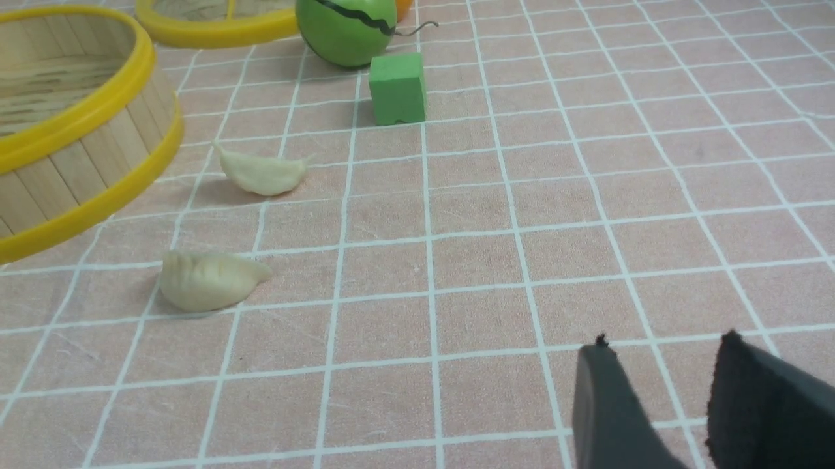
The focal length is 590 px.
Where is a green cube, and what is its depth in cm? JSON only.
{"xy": [397, 88], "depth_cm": 39.5}
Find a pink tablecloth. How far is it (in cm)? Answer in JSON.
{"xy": [587, 195], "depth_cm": 34.1}
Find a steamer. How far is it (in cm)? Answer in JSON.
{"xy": [65, 170], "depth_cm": 33.4}
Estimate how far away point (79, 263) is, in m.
0.335
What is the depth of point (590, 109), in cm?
40.4
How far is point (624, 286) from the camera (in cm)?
28.9
